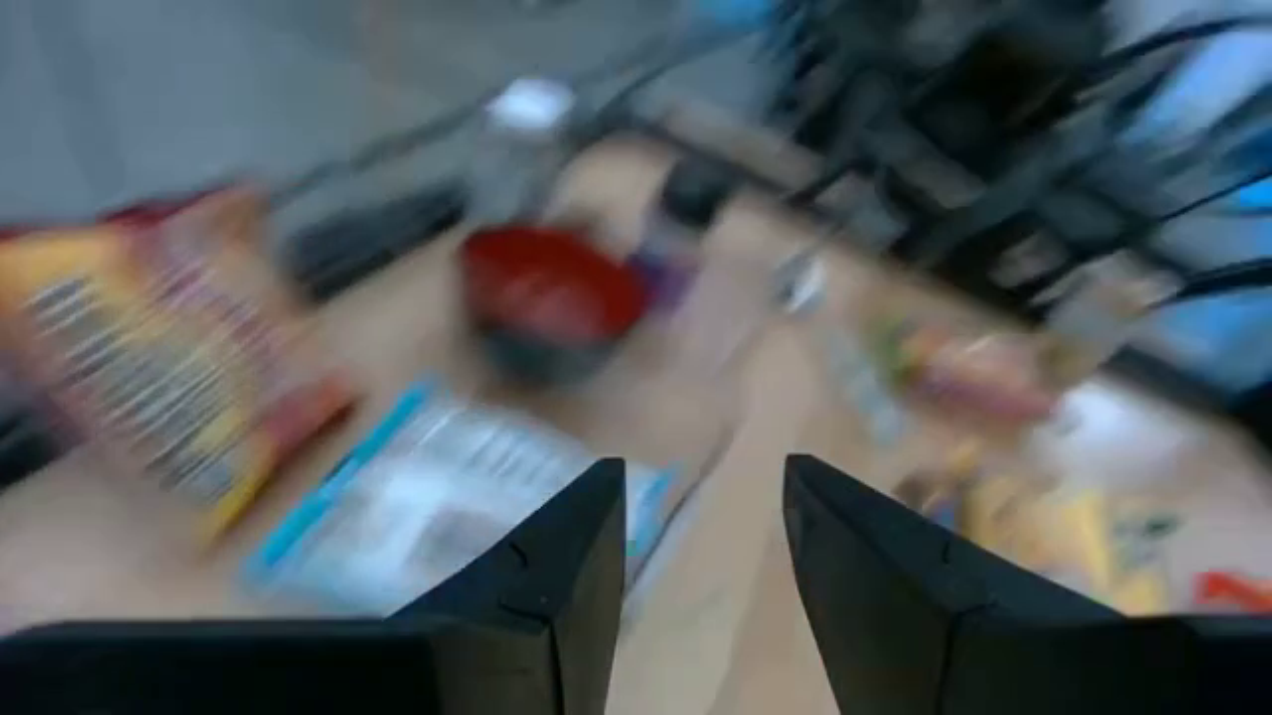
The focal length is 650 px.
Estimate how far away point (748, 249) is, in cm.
60.1
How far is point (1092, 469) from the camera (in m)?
0.502
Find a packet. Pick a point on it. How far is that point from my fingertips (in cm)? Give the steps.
Where the fingertips would meet: at (700, 476), depth ≈ 11.0 cm
Packet: at (165, 348), depth ≈ 23.6 cm
Ahead = object depth − fingertip depth = 23.6 − 11.0 = 12.6 cm
Right of the fingertips ≈ -18.6 cm
Down from the fingertips ≈ -2.5 cm
Total distance = √(ahead² + right² + down²) = √(12.6² + (-18.6)² + (-2.5)²) = 22.6 cm
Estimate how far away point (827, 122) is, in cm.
33.2
